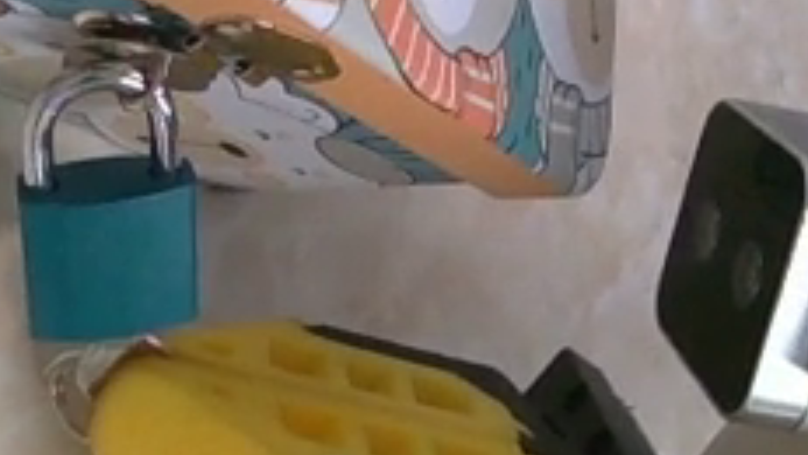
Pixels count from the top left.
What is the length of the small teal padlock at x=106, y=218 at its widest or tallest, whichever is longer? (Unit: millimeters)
Somewhere around 38 millimeters.
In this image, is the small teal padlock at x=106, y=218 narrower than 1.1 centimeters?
no
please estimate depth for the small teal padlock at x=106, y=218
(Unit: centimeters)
Somewhere near 18.4 centimeters.
